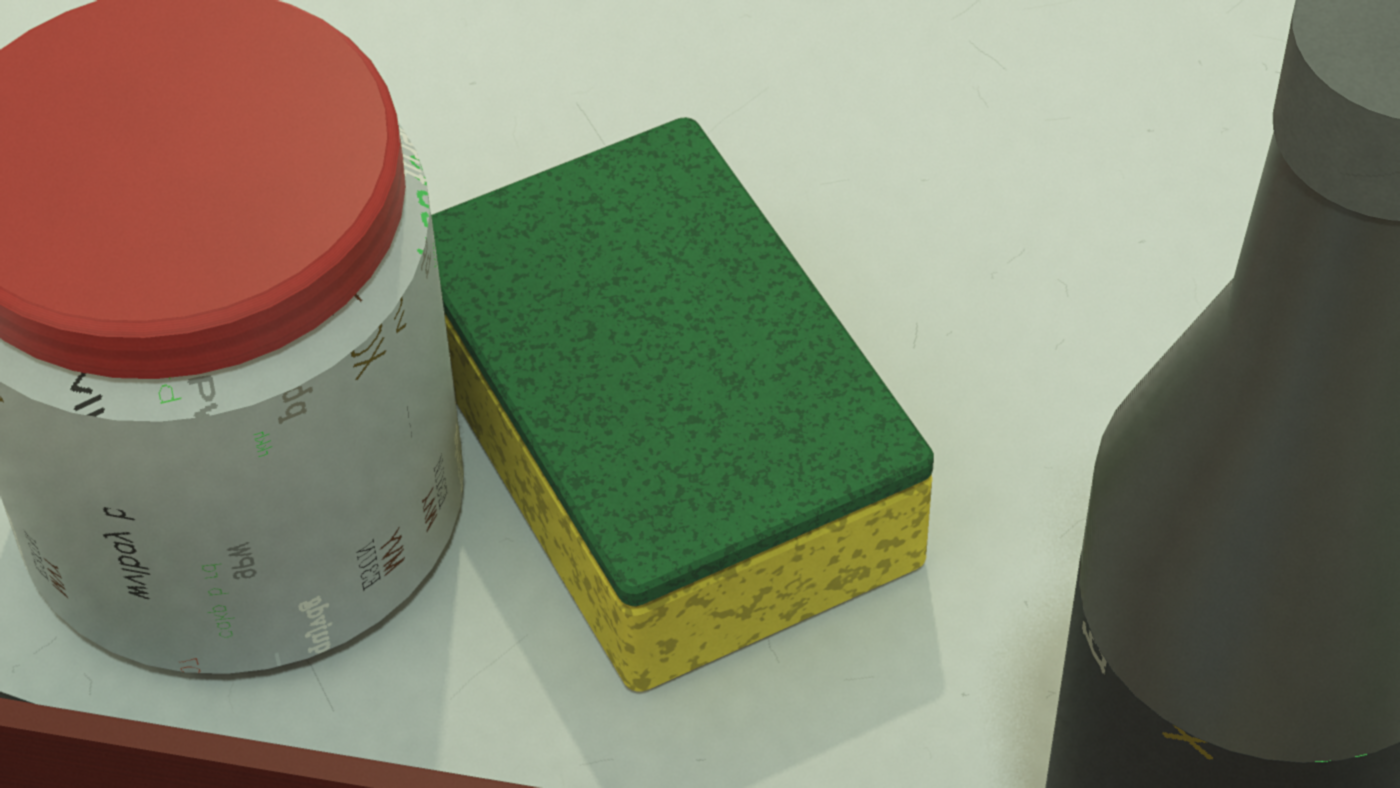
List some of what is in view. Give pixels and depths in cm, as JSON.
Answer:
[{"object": "jar", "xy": [217, 334], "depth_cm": 49.0}]

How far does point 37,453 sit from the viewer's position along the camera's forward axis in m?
0.518

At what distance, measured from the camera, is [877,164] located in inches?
25.47

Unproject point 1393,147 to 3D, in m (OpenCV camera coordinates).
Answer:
(0.080, -0.028, 0.342)

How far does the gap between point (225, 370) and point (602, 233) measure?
111 mm

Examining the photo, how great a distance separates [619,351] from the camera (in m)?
0.570

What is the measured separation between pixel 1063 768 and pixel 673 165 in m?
0.179

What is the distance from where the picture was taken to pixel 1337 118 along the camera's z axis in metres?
0.344

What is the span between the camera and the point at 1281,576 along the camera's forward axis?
1.297 ft

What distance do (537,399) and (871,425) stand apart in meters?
0.063

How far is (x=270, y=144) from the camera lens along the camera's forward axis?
0.511 meters

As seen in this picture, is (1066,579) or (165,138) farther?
(1066,579)

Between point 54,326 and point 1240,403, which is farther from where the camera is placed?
point 54,326

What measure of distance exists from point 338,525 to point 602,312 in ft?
0.235

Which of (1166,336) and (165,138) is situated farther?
(1166,336)

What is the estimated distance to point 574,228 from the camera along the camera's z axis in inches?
23.19

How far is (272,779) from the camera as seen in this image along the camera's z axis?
471 mm

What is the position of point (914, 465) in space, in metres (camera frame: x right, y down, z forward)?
(0.040, 0.013, 0.552)
